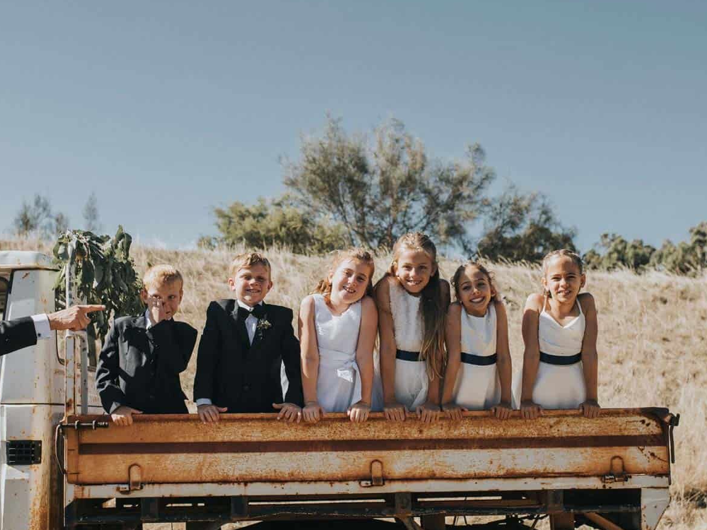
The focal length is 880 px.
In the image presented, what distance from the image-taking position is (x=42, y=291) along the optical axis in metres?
3.97

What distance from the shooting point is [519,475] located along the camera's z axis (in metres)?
3.81

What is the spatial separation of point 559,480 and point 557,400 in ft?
2.60

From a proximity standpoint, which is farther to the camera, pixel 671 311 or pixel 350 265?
pixel 671 311

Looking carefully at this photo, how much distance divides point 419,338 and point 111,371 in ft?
5.04

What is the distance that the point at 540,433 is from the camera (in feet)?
12.5

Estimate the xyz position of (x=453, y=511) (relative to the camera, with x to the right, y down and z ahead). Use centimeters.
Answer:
(45, 112, 397)

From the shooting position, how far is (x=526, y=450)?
382cm

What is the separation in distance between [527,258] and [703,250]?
17.2 meters

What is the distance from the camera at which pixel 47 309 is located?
3.98 m

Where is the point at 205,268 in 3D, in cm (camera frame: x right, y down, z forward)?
(-302, 8, 1778)

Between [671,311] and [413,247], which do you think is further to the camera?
[671,311]

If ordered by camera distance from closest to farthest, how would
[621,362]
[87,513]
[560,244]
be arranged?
[87,513] → [621,362] → [560,244]

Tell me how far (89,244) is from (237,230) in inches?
1311

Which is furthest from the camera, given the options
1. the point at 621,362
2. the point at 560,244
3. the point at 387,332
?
the point at 560,244

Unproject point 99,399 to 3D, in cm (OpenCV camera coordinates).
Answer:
(-156, 82, 530)

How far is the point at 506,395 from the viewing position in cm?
450

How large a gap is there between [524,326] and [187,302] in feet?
38.7

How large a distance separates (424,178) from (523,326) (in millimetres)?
30266

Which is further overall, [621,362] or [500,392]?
[621,362]

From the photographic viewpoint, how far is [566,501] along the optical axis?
401 centimetres

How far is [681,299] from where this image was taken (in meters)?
17.3

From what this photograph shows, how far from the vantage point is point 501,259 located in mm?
21871
